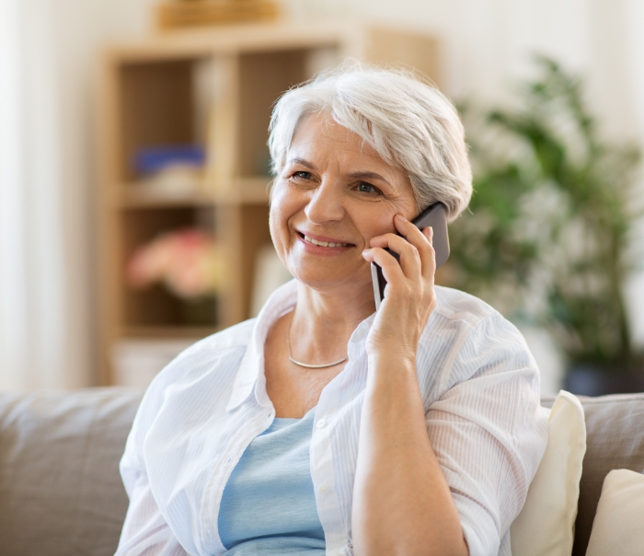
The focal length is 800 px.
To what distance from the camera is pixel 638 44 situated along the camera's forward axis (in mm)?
3219

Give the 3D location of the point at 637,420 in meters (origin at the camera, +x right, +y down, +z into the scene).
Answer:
(0.54, 0.24, 1.37)

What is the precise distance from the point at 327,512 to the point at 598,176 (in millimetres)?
2118

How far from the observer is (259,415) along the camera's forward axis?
137cm

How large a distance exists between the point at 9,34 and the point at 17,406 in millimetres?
2052

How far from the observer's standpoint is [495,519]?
114 centimetres

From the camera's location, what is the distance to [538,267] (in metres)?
3.17

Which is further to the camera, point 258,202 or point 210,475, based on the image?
point 258,202

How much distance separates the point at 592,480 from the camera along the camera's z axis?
1.34 meters

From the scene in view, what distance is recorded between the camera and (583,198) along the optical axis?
2.89 metres

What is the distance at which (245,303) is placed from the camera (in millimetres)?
3592

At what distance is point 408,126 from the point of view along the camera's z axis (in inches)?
52.1

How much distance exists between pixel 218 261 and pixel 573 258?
1.52 m

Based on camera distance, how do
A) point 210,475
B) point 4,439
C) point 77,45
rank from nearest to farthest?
point 210,475 → point 4,439 → point 77,45

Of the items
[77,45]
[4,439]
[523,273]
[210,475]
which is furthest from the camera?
[77,45]

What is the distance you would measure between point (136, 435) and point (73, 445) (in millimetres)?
237

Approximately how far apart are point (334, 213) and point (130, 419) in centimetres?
66

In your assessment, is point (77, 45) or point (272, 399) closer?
point (272, 399)

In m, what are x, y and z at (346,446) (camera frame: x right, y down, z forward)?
(0.04, 0.26, 1.25)

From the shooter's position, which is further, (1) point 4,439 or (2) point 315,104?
(1) point 4,439

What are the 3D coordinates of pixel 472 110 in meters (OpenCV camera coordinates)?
(0.59, -0.65, 3.12)

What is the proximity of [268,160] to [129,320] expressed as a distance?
3.34 feet

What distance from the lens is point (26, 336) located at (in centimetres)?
336
